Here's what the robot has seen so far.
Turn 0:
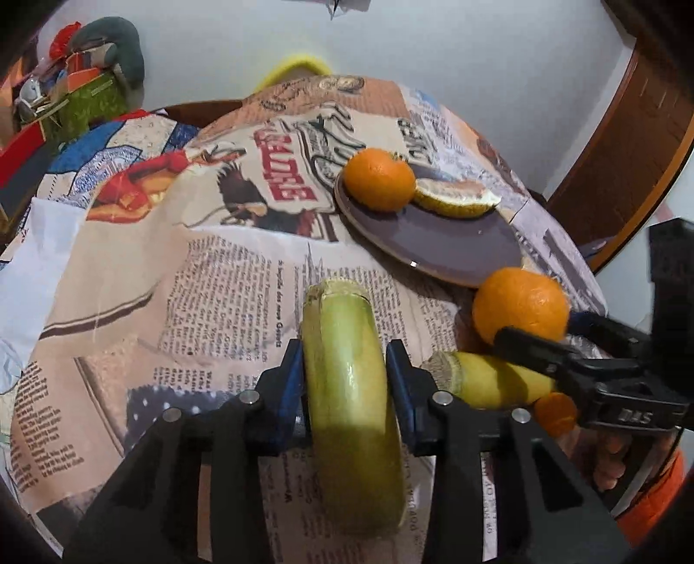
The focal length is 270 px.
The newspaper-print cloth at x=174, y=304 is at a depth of thirteen centimetres.
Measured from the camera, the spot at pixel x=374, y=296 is seventeen centimetres away.
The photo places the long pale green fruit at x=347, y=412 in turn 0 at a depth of nine centimetres.
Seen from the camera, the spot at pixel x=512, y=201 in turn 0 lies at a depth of thirty-five centimetres.
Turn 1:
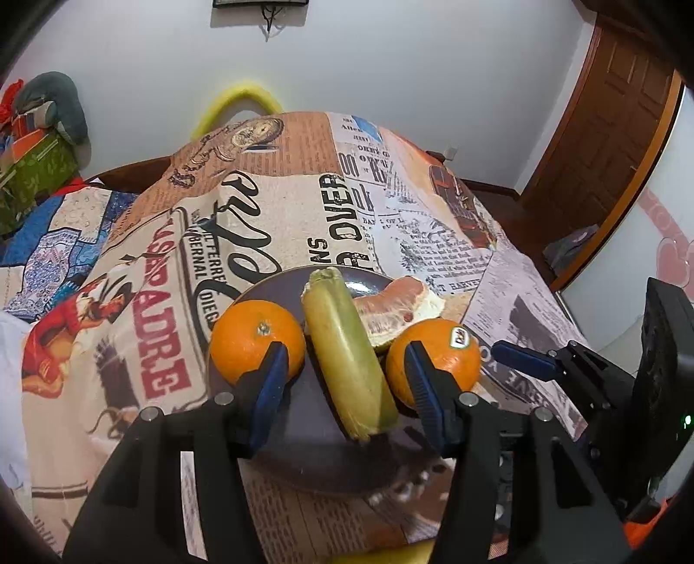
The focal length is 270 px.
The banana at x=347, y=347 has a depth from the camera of fifteen centimetres.
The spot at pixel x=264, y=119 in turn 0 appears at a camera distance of thirty-nine centimetres.
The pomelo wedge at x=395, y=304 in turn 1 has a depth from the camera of twenty-one centimetres.
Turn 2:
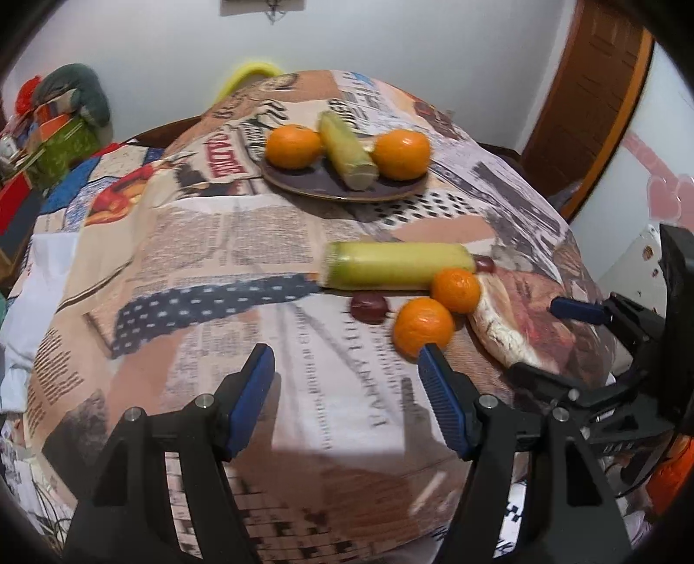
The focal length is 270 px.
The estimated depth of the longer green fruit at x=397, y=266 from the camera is eighteen centimetres.
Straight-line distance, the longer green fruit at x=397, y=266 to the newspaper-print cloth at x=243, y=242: twelve centimetres.
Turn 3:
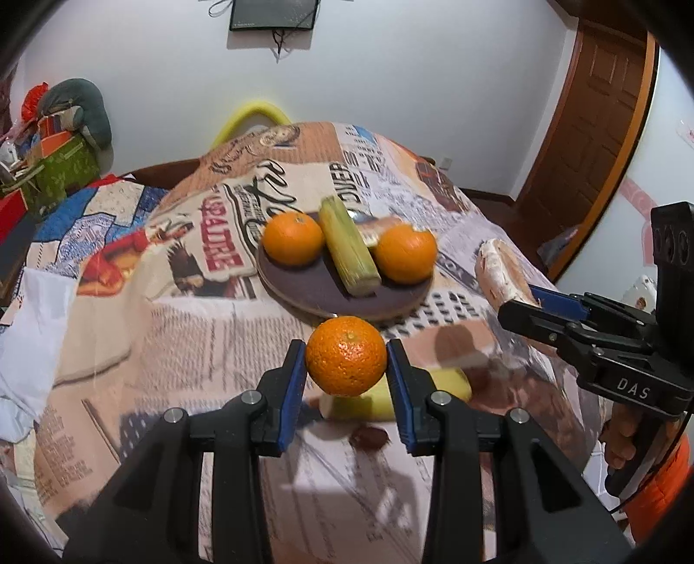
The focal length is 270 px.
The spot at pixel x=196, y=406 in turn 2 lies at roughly seven centimetres from the camera.
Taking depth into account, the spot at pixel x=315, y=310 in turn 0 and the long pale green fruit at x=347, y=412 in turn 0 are five centimetres apart.
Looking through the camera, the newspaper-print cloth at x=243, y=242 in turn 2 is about twenty centimetres away.
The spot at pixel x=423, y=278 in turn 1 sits twenty-eight centimetres from the camera.
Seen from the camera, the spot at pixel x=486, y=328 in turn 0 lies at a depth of fourteen centimetres.
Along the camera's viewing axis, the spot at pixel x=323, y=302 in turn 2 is eighteen centimetres out.
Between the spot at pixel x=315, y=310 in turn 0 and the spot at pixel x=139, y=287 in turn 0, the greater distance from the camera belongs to the spot at pixel x=139, y=287 in turn 0.
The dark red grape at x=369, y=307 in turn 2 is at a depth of seventeen centimetres.
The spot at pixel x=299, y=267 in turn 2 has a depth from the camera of twenty centimetres.
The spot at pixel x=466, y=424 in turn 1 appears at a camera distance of six centimetres.
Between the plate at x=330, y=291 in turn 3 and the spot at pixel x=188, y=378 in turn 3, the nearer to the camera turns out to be the spot at pixel x=188, y=378 in turn 3.
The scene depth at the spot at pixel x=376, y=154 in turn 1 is forty-five centimetres.
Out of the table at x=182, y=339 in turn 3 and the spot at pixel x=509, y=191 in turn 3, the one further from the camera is the spot at pixel x=509, y=191 in turn 3.
